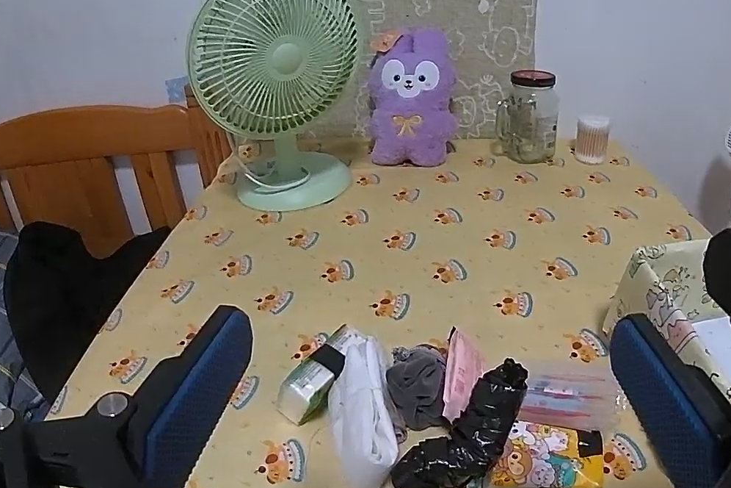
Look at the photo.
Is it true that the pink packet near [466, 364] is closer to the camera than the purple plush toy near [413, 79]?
Yes
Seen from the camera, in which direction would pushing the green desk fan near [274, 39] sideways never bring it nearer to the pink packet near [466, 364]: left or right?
Left
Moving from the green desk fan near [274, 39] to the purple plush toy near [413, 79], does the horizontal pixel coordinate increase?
Yes
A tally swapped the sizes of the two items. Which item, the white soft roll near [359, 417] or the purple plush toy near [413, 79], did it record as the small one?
The purple plush toy
